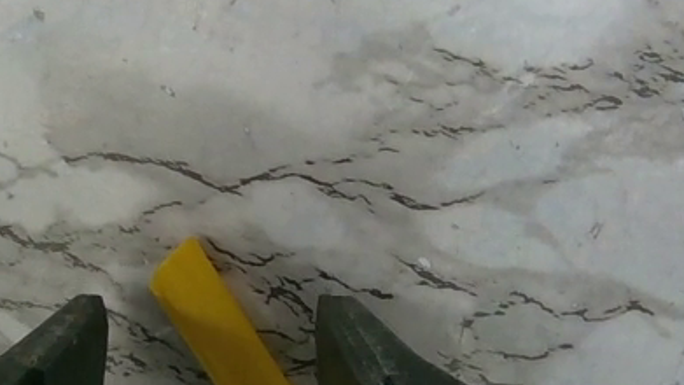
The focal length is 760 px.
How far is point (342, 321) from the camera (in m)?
0.125
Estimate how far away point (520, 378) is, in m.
0.157
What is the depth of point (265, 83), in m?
0.152
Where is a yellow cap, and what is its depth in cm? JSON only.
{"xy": [188, 286], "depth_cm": 15.8}
